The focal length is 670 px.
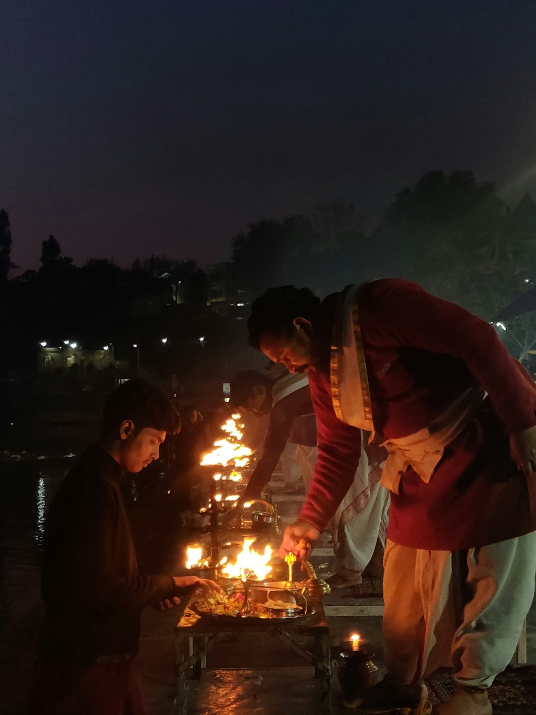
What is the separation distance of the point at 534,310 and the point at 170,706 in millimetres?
11539

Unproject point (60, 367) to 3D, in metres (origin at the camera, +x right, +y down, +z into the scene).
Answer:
(-23.00, 1.07, 73.81)

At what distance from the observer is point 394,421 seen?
3340mm

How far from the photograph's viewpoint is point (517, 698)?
387 centimetres

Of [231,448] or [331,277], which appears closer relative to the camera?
[231,448]

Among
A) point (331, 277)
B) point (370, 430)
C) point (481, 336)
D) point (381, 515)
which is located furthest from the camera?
point (331, 277)

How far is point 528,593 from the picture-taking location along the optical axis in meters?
3.19

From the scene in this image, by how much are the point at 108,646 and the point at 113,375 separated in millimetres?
59778

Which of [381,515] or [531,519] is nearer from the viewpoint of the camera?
[531,519]

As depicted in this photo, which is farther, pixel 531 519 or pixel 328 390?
pixel 328 390

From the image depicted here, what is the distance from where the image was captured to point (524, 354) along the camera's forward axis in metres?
21.8

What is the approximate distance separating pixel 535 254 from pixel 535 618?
21223 millimetres

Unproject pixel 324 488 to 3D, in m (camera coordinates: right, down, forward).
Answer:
(0.35, 0.80, 4.08)

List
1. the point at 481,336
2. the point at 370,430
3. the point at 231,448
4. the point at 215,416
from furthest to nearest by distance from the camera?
the point at 215,416 > the point at 231,448 > the point at 370,430 > the point at 481,336

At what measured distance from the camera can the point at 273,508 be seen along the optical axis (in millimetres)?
6473

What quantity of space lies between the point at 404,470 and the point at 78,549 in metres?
1.67

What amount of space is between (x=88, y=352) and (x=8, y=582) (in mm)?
70586

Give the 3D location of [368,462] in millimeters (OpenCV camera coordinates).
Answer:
(965, 1007, 6398)

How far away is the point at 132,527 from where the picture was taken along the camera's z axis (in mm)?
10914

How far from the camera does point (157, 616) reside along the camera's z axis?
244 inches

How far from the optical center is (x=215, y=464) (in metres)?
6.66

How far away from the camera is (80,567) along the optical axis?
2.88 meters

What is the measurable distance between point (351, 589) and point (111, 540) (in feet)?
12.7
